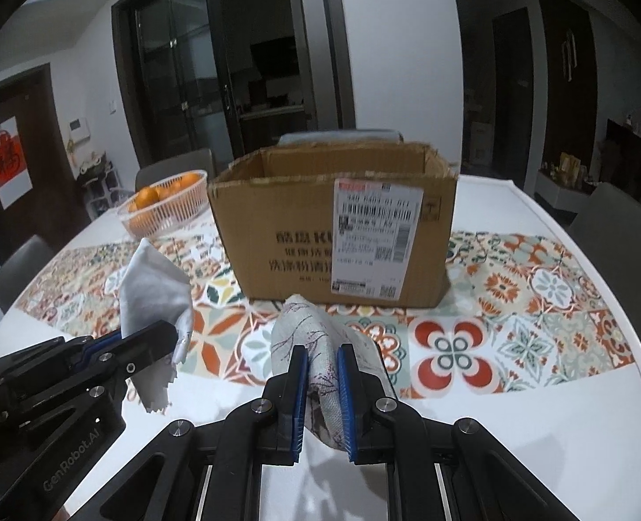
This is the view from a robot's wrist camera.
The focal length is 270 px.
the floral grey pouch at pixel x=317, y=343 camera range (centimeters)	11.1
the point at x=431, y=82 range from camera (centimeters)	108.2
farthest of the point at x=494, y=308 and the point at x=178, y=334	point at x=494, y=308
